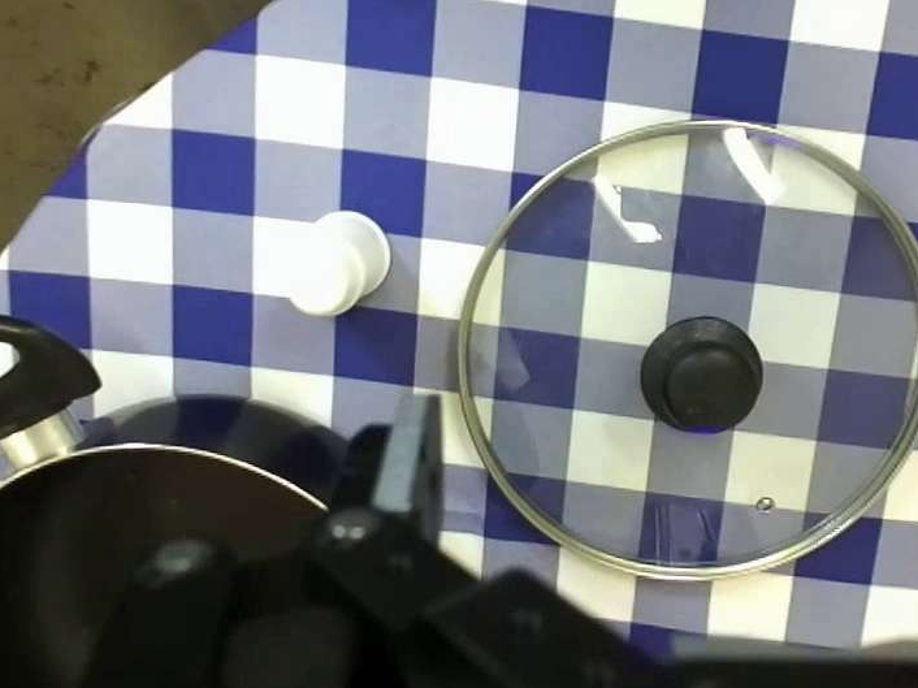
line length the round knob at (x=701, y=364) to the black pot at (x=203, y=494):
29cm
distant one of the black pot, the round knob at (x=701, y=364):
the black pot
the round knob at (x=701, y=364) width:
6cm
